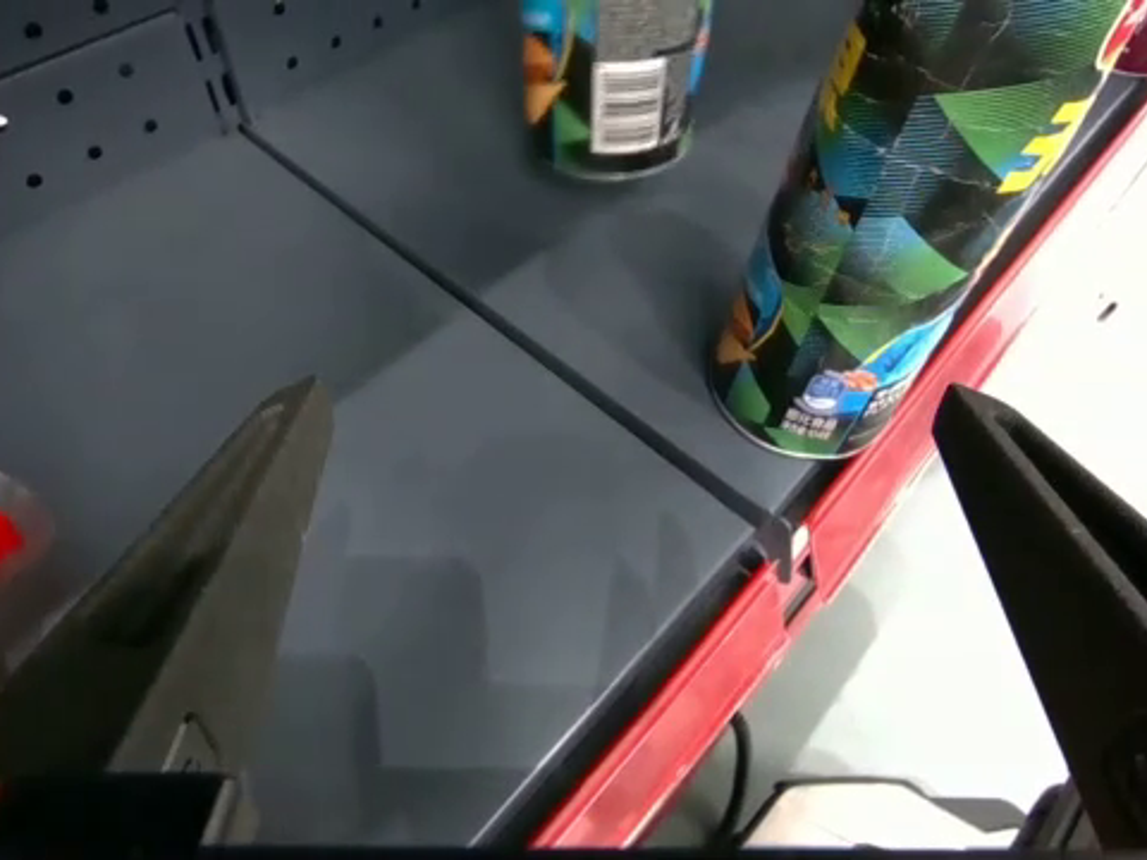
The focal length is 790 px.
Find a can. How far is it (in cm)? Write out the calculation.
Location: (615, 51)
Edge pixels: (526, 90), (696, 90)
Size in the image = 696 − 526 = 170 px
Real size ≈ 6.7 cm
Depth = focal length × real size / size in the image = 790 × 6.7 / 170 = 31.1 cm
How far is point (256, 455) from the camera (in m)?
0.10
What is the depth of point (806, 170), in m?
0.20
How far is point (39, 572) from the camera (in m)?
0.23
